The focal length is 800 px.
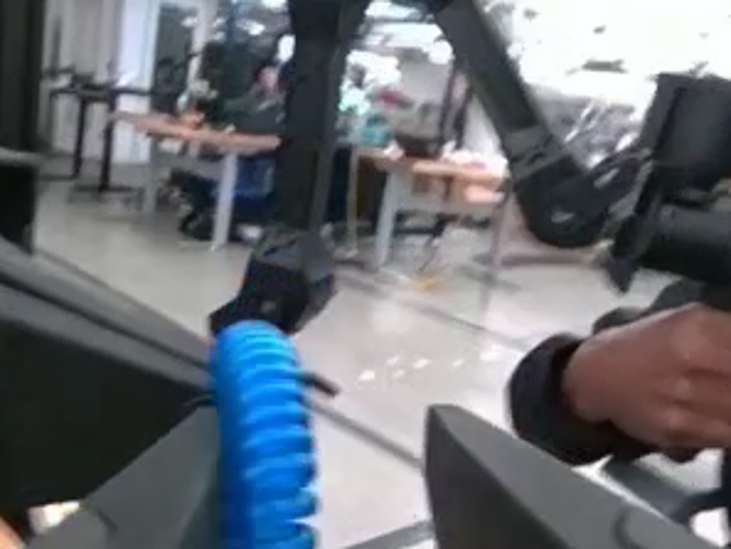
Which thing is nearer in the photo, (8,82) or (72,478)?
(72,478)

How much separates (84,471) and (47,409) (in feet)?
0.036

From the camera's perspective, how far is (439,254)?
19.085 feet

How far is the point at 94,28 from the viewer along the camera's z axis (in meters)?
5.253

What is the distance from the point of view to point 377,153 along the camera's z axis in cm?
541.9

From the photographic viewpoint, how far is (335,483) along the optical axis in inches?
96.77

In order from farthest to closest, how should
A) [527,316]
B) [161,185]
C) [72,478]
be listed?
[161,185] → [527,316] → [72,478]

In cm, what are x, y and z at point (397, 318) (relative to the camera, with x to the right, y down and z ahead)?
(16.5, 24.9, 449.9)

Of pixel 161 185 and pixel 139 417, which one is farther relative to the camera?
pixel 161 185

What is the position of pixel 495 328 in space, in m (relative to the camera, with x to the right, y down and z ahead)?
(0.723, 0.311, 4.646)

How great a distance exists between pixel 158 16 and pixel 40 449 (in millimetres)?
5629

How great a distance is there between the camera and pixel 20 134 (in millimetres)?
432

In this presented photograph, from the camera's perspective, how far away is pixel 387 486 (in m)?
2.509

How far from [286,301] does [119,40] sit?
16.857 feet

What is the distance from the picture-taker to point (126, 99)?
5.342 metres

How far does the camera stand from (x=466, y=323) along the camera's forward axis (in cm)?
468.6

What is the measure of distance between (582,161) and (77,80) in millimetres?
5343

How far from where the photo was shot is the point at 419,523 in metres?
2.304

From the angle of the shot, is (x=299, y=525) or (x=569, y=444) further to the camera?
(x=569, y=444)

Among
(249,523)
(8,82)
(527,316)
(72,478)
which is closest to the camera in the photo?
(249,523)

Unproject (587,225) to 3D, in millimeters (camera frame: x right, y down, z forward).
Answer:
(143, -32, 545)

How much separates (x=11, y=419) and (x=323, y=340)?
3.817m

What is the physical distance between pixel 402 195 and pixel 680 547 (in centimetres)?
568.3
